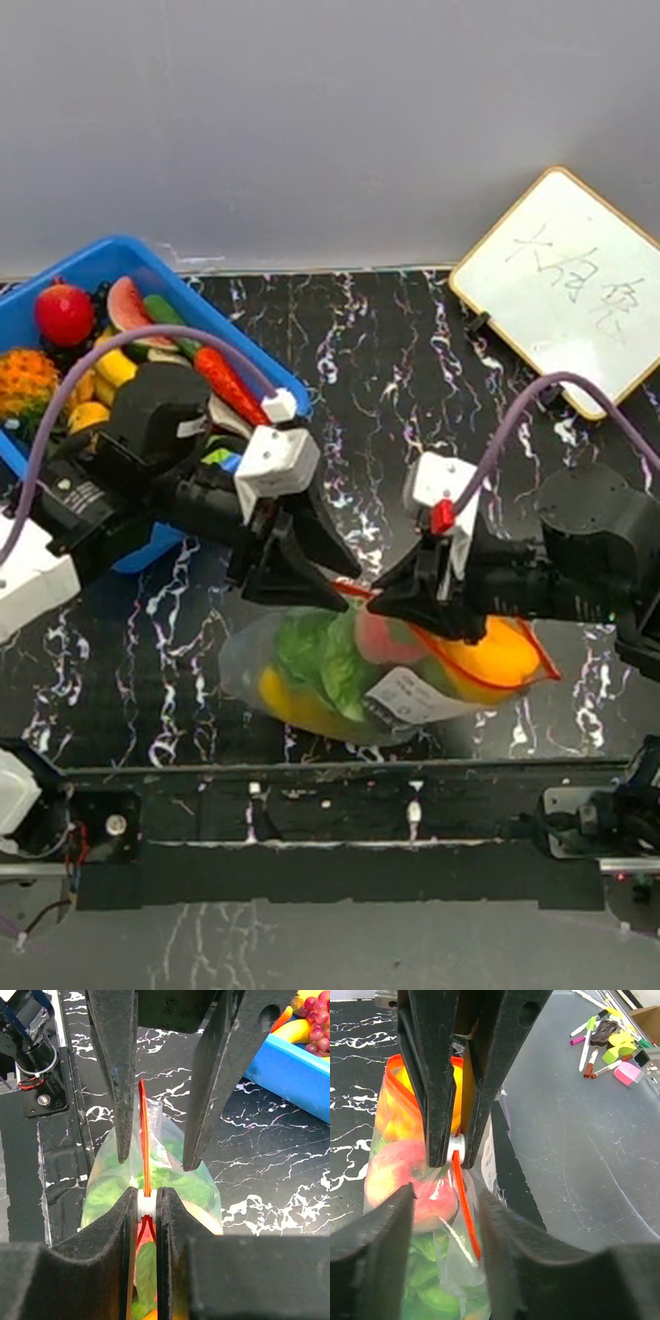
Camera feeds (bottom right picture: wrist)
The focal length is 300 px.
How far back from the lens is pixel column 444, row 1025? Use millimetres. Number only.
110

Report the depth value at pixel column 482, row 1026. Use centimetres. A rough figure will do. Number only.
13

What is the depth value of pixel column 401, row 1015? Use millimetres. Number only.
138

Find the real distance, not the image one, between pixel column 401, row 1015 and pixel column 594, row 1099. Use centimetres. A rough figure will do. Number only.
55

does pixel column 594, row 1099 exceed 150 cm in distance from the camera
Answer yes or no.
no

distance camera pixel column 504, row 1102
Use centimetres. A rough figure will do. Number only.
55

